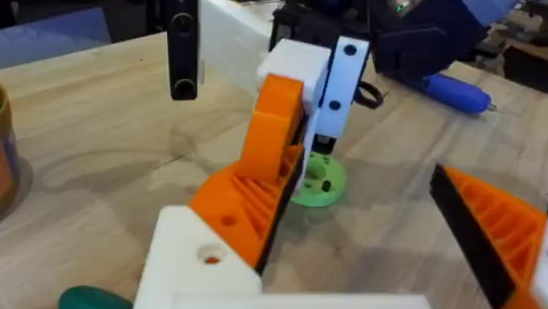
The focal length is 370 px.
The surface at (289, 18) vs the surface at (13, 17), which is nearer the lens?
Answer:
the surface at (289, 18)
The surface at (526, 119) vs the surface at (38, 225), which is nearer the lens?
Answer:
the surface at (38, 225)
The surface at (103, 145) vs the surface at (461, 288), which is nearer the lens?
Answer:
the surface at (461, 288)
